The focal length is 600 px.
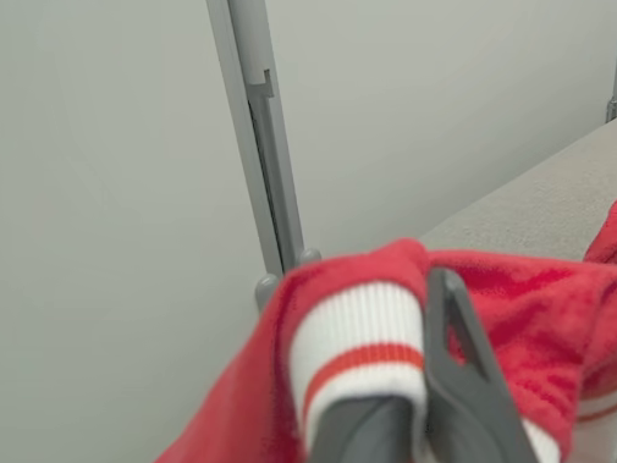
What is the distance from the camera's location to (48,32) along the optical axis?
58.7 cm

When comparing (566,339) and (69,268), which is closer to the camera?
(566,339)

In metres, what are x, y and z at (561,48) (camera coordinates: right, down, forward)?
(0.529, -0.390, 1.190)

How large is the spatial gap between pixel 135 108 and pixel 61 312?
218mm

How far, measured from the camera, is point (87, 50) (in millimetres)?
611

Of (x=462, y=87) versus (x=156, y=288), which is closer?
(x=156, y=288)

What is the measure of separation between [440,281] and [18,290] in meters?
0.61

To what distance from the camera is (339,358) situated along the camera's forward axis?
78mm

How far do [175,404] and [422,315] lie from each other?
29.33 inches

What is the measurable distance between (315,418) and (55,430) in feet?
2.25

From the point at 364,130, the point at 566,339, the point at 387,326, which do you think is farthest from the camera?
the point at 364,130

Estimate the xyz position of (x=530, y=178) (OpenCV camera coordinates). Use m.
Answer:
(0.280, -0.067, 0.720)

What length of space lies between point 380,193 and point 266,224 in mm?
221

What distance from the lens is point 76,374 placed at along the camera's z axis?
26.82 inches

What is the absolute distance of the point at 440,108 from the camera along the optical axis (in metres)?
0.98

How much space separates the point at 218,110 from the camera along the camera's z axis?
0.72 meters

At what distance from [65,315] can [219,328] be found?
0.20m

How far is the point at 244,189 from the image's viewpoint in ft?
2.53

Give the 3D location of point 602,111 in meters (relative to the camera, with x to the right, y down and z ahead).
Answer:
(0.745, -0.309, 1.416)

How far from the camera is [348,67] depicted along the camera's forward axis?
0.83 m

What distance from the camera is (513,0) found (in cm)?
103.1

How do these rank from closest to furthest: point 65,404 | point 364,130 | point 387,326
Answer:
point 387,326
point 65,404
point 364,130

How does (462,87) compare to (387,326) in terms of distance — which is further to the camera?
(462,87)
